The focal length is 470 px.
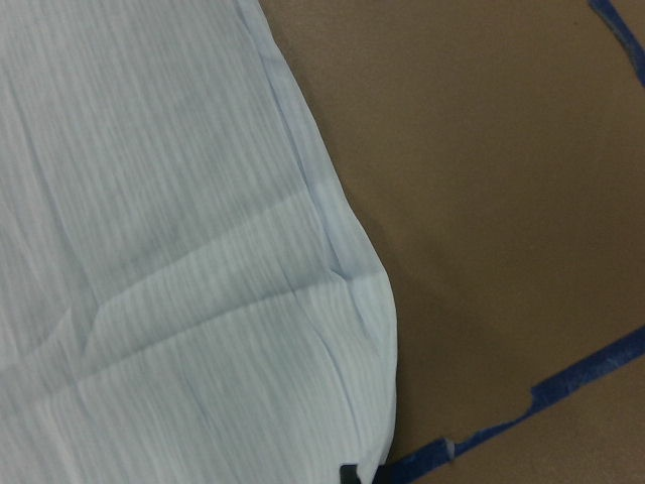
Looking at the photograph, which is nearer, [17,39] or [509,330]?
[509,330]

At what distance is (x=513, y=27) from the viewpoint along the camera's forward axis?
0.723 ft

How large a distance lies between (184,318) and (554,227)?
169 mm

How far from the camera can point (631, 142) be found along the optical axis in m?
0.210

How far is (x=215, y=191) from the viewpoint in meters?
0.216

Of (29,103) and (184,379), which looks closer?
(184,379)

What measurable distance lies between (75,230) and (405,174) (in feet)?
0.510

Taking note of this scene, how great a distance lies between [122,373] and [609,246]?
22.2 centimetres

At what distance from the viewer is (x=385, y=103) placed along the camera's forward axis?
219 mm

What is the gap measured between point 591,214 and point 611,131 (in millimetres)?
40

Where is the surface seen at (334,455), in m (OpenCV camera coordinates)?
(0.004, 0.090, 0.196)

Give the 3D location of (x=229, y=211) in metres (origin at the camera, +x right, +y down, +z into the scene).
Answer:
(-0.043, -0.013, 0.214)

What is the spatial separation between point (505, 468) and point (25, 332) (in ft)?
0.715

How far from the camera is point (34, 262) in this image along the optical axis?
21.5cm

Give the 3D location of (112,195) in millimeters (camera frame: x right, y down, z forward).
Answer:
(-99, -21, 218)

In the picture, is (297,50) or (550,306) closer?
(550,306)

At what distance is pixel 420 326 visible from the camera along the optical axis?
0.668 feet

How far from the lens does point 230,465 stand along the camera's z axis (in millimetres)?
198

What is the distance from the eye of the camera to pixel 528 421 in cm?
19.6

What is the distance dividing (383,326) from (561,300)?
3.09 inches

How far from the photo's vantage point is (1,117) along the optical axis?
8.87 inches
